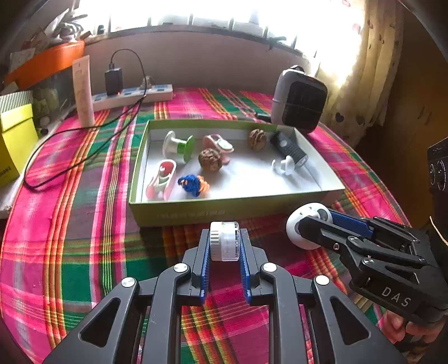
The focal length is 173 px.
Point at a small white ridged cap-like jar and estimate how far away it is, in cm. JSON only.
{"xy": [224, 241], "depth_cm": 10.3}
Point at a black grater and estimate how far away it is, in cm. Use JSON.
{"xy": [289, 148], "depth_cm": 24.4}
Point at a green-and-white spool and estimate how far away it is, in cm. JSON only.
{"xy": [179, 145], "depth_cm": 19.6}
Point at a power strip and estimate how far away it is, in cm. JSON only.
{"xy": [131, 96], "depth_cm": 31.7}
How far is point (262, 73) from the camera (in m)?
0.540
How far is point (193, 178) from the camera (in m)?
0.170
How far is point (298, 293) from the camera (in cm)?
6.3
